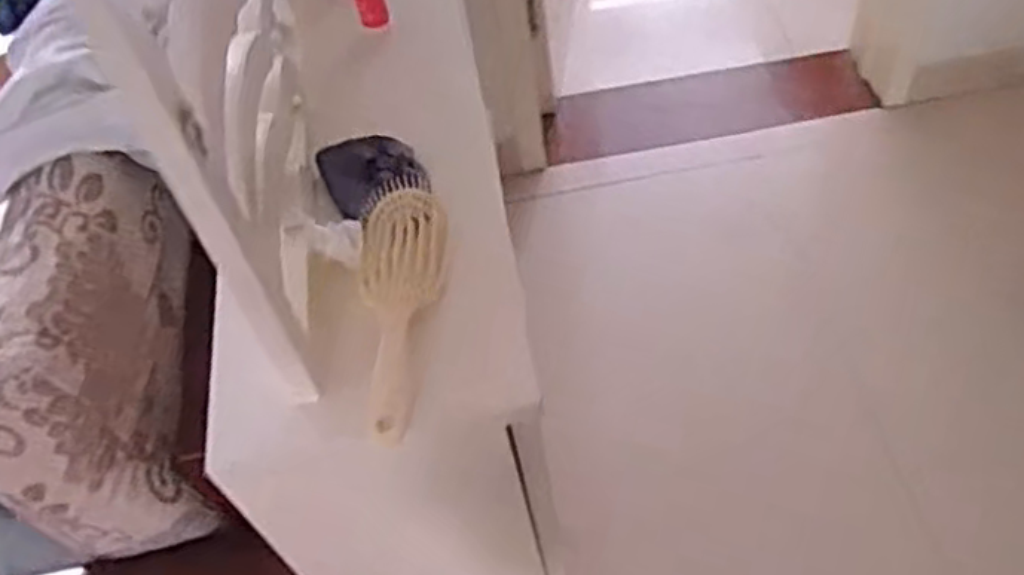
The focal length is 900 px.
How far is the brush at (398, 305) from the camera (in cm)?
70.4
